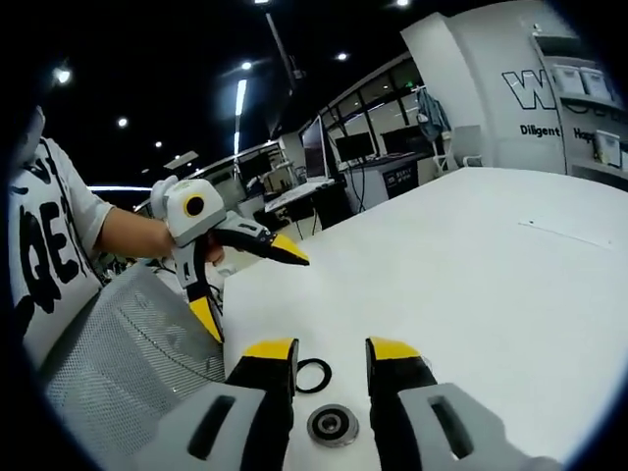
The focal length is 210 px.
What's the 3D distance pixel (x=333, y=128) to pixel (x=250, y=185) (meters)? Leave out the unit.
Answer: 2.33
Distance to pixel (x=333, y=128) exceeds distance to pixel (x=398, y=164) by how much (meters)? Leave out the unit.
Answer: 2.31
I want the one farther from the camera, pixel (x=425, y=137) or pixel (x=222, y=97).
Answer: pixel (x=222, y=97)
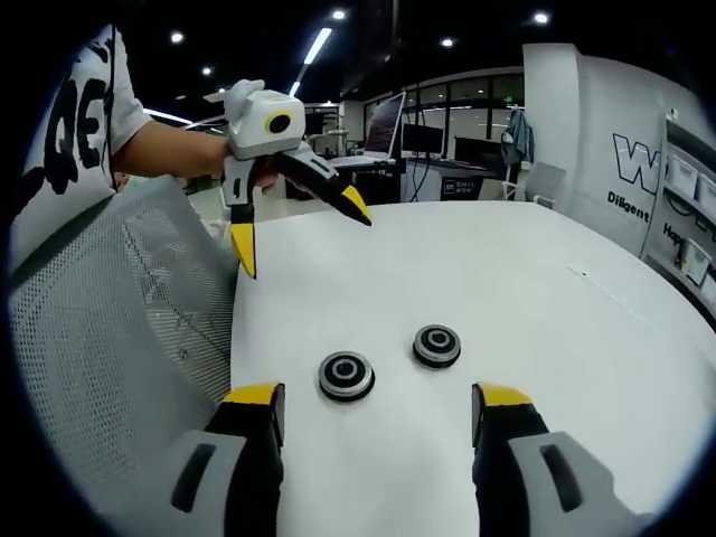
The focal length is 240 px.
What's the 3D distance pixel (x=482, y=309) to pixel (x=382, y=448) (meters)? Leave out the unit.
Answer: 0.20
Distance to pixel (x=539, y=144) exceeds distance to pixel (x=364, y=74) by how much (meters)? Leave out the unit.
Answer: 0.99
I want the one farther from the camera, pixel (x=385, y=412) or pixel (x=454, y=279).
Answer: pixel (x=454, y=279)
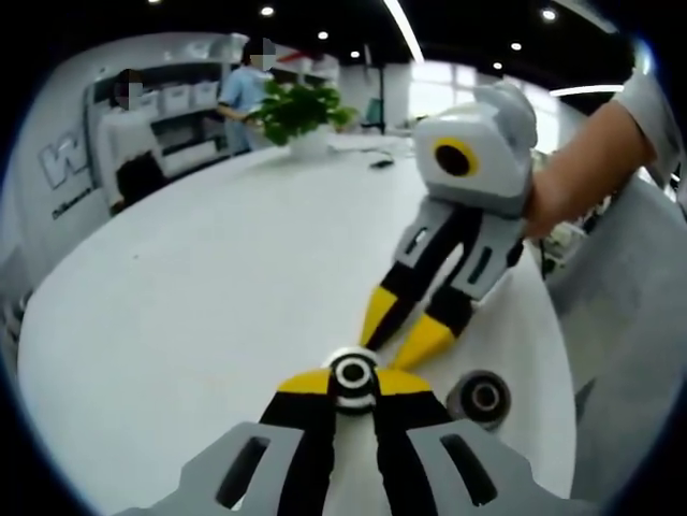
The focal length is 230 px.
What's the 3D distance pixel (x=483, y=294) to pixel (x=398, y=224) (meters)? Leave out the unit.
Answer: 0.21
Distance to pixel (x=253, y=166) exceeds distance to pixel (x=487, y=388) by how much (meters)? Leave out the unit.
Answer: 0.63
I want the one farther from the camera, pixel (x=344, y=446) or pixel (x=280, y=157).
Answer: pixel (x=280, y=157)
